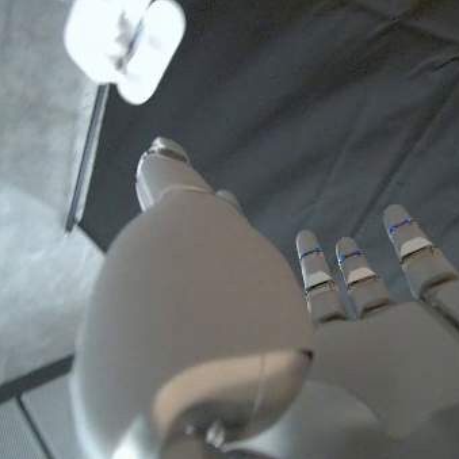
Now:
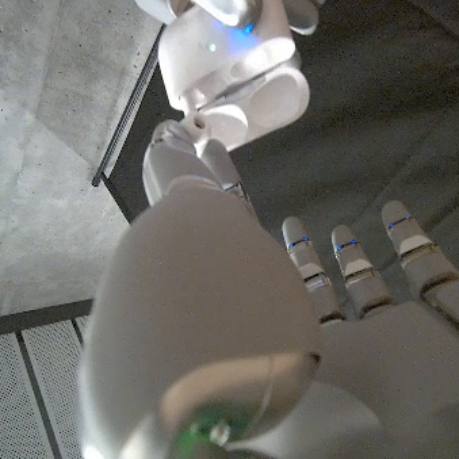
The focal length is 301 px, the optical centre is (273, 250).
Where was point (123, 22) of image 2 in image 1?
[66, 67]
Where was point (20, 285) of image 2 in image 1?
[11, 348]
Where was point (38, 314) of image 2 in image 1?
[36, 375]
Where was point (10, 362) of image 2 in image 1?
[14, 431]
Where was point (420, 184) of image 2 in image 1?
[367, 148]
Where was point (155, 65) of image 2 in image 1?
[104, 104]
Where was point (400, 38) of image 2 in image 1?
[320, 21]
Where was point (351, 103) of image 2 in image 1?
[291, 90]
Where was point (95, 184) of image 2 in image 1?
[69, 230]
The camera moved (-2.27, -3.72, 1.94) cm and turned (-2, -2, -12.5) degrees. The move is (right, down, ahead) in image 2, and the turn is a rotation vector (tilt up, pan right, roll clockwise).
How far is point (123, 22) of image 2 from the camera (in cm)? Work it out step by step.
Match in image 1: (66, 67)
Lens distortion: small, but non-square pixels can throw off triangulation
Depth: about 75.7 cm
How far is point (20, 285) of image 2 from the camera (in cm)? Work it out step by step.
Match in image 1: (11, 348)
Lens distortion: small, but non-square pixels can throw off triangulation
Depth: about 114.6 cm
